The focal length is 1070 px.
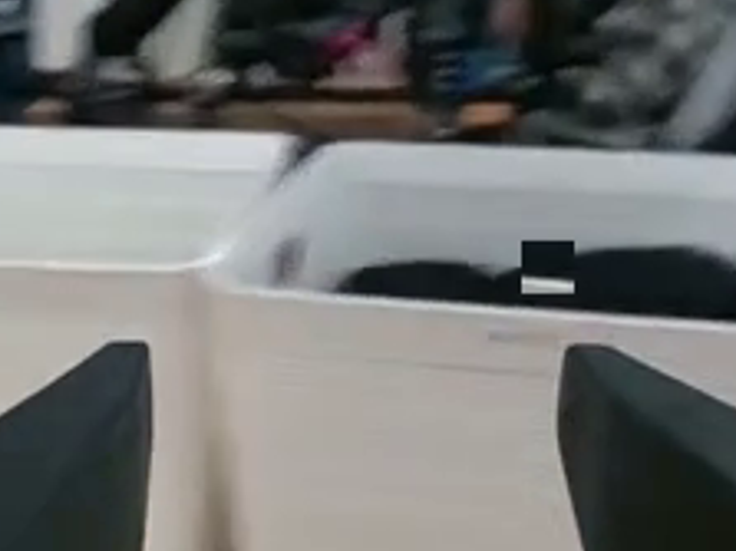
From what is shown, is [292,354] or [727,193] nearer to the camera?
[292,354]

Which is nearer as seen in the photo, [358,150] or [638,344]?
[638,344]

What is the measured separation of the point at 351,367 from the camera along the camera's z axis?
0.42m

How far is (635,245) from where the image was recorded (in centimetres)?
69.6

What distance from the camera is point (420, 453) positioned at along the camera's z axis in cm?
43.1

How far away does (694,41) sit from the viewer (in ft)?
7.80

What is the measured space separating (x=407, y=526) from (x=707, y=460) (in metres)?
0.38

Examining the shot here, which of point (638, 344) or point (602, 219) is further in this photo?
point (602, 219)

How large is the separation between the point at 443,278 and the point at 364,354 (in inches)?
9.62

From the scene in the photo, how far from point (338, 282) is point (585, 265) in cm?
15.3

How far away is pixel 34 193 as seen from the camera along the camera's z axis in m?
0.73

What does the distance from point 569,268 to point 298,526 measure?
257 mm

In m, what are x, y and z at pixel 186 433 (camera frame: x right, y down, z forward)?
(-0.081, 0.070, 0.474)

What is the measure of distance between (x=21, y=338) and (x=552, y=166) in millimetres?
370

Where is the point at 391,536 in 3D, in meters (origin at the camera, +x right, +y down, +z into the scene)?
(0.008, 0.107, 0.449)

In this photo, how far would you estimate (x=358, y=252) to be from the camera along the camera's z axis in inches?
28.41

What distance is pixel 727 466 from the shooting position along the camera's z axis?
80 millimetres

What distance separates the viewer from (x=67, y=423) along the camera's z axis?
0.273ft

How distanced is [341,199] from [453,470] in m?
0.30

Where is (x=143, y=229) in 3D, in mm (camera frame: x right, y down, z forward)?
(-157, -33, 734)

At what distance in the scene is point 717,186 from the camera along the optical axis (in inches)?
26.77
